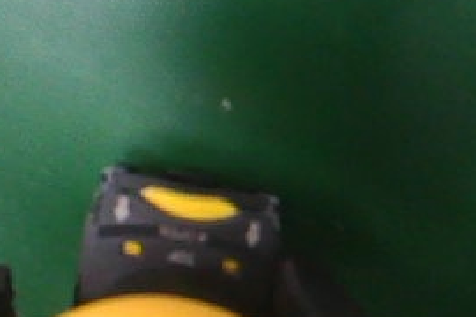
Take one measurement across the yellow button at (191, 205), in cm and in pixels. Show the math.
Real span: about 1.2 cm
Edges: (143, 197), (237, 214)
Apparent span = sqrt((237 - 143)^2 + (214 - 197)^2) = 96 px
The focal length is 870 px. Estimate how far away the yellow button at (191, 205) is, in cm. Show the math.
Distance = focal length * real span / apparent span = 870 * 1.2 / 96 = 10.9 cm
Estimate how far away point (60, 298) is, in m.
0.164
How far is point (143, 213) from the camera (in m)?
0.110
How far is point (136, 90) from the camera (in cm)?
15.6
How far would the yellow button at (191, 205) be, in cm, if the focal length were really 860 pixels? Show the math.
Distance = focal length * real span / apparent span = 860 * 1.2 / 96 = 10.8 cm
